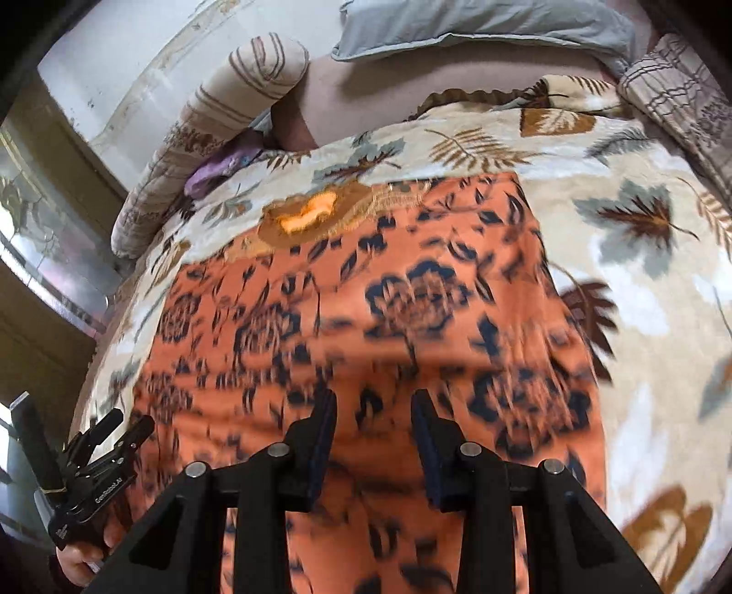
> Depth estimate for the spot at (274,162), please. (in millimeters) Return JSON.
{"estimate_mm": 485}
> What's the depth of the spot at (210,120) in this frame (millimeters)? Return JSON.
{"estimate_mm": 348}
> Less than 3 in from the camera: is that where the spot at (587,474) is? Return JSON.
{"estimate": false}
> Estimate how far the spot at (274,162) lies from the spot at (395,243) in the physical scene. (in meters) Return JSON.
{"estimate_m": 0.429}
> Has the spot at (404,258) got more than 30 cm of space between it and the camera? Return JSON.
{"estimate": false}
